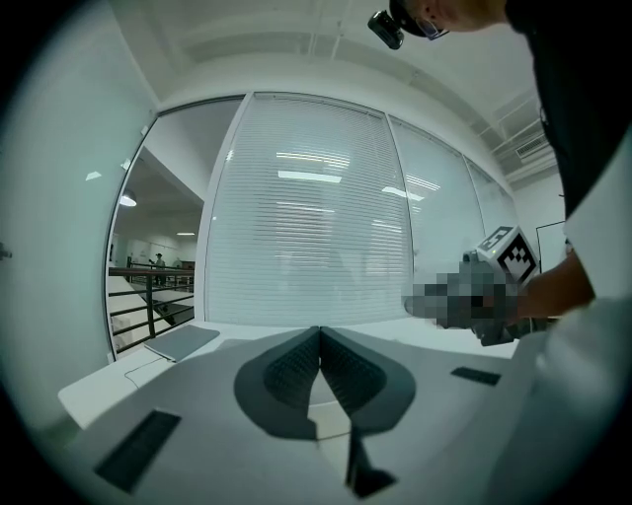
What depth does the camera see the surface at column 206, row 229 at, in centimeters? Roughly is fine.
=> 60 centimeters
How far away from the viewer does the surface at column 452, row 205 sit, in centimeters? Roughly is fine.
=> 89 centimeters
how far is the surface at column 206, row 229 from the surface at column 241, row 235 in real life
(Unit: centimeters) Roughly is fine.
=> 17 centimeters
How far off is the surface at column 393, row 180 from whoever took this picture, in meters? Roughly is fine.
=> 0.81 meters
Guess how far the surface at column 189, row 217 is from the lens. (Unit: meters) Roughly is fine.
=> 3.20 meters
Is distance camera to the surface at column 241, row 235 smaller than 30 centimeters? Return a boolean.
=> False
